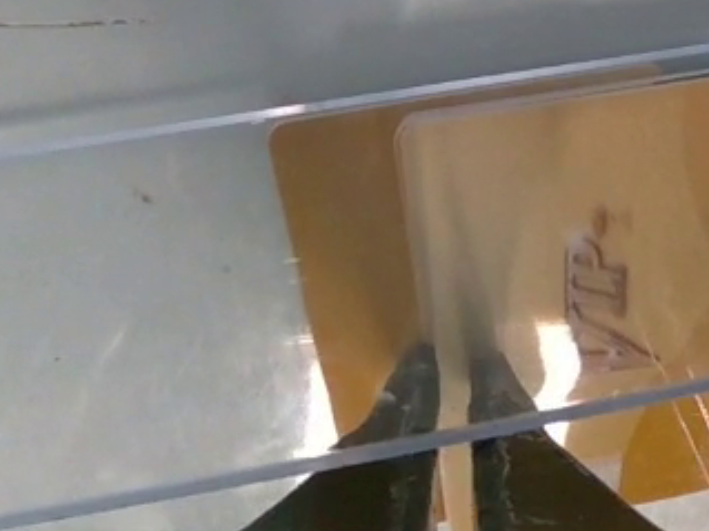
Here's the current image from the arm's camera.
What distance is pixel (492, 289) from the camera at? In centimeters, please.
14.3
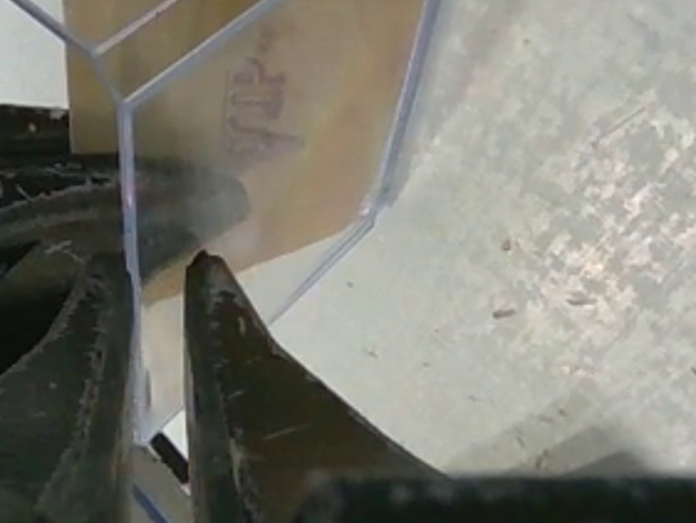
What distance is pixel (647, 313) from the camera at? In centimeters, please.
17.1
